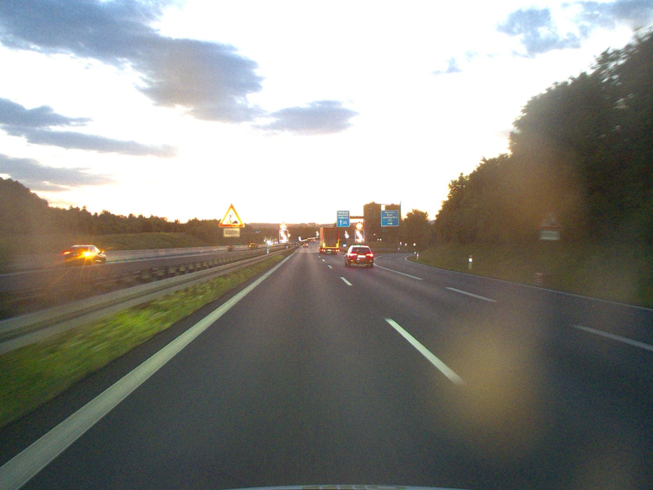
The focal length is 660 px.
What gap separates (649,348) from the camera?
33.1 ft

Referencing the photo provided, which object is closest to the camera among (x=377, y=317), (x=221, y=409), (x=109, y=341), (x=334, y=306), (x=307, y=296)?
(x=221, y=409)

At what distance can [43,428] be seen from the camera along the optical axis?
212 inches

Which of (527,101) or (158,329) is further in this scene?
(527,101)

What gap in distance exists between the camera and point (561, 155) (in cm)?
4261

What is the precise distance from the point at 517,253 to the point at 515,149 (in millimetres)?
13994

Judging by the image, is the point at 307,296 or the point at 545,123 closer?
the point at 307,296

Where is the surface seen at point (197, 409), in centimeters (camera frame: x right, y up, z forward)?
(-118, -144, 603)

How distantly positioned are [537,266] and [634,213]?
6110 mm

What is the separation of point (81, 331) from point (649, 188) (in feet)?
94.0

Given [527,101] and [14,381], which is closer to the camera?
[14,381]

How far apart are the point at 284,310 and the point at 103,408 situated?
923 centimetres

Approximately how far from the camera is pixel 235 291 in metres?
20.7

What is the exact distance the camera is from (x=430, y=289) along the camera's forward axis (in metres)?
23.0

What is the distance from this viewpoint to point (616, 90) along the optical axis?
40.0 meters

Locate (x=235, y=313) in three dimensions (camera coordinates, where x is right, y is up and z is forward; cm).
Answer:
(-201, -144, 1454)

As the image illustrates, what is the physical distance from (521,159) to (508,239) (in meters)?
6.05

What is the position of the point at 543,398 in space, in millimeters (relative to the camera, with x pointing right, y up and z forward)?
(2194, -1481, 6706)

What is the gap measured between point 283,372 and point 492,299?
1240cm

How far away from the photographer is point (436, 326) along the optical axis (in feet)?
41.6

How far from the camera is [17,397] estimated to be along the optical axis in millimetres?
6134

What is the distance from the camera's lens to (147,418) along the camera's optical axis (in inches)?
225

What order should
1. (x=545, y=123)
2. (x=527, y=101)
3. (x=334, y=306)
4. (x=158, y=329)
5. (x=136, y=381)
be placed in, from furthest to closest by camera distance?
(x=527, y=101)
(x=545, y=123)
(x=334, y=306)
(x=158, y=329)
(x=136, y=381)
